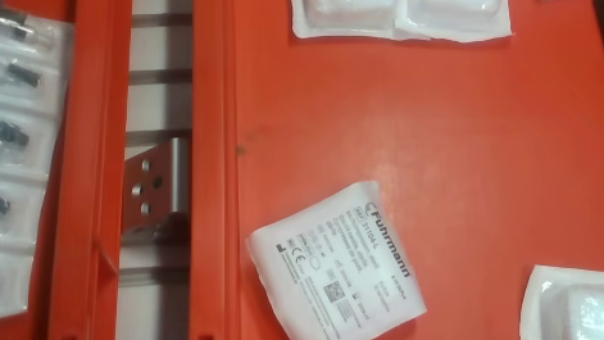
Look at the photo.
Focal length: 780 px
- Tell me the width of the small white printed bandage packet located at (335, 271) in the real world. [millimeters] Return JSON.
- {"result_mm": 72}
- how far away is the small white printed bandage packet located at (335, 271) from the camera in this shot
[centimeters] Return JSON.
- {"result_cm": 38.5}
